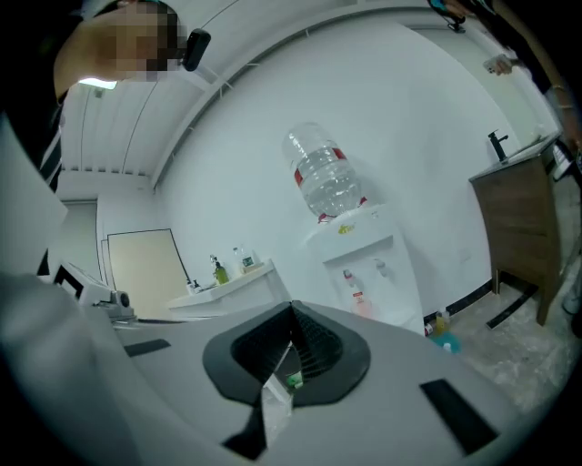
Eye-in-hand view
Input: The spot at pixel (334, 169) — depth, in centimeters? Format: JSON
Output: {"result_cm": 48.1}
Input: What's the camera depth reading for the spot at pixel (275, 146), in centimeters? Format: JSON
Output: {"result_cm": 89.2}
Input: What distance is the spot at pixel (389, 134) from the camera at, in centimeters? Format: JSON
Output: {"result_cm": 60.1}
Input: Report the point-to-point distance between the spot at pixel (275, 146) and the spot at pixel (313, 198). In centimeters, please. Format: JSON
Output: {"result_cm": 63.3}
